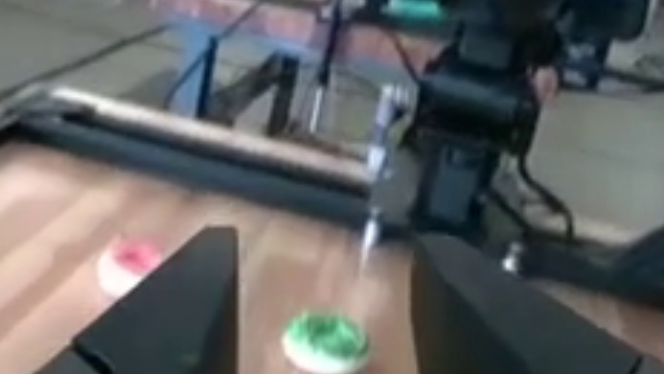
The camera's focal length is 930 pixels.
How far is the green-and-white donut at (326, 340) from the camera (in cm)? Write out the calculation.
Real span ~ 5.0 cm
Edges: (283, 346), (369, 346)
Span in pixels = 369 - 283 = 86 px
Distance = focal length * real span / span in pixels = 930 * 5.0 / 86 = 54.1 cm
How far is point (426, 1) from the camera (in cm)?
56.7
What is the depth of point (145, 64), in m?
3.995
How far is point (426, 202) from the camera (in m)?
0.735
